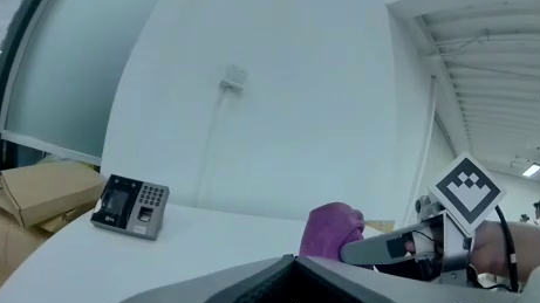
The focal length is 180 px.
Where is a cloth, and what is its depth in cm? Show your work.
Position in the image: (332, 226)
Opposite edges: (305, 227), (362, 235)
Size in the image = √((362 - 305)² + (235 - 227)²) = 58 px
Physical size ≈ 7.4 cm
Distance = focal length · physical size / size in the image = 180 · 7.4 / 58 = 23.0 cm
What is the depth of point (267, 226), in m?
0.62
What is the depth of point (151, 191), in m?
0.35
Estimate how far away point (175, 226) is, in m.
0.41
